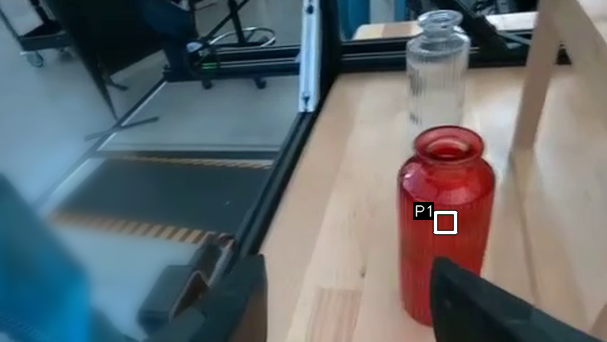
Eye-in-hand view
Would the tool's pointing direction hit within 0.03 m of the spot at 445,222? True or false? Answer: false
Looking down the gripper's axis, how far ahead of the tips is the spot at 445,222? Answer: 0.099 m
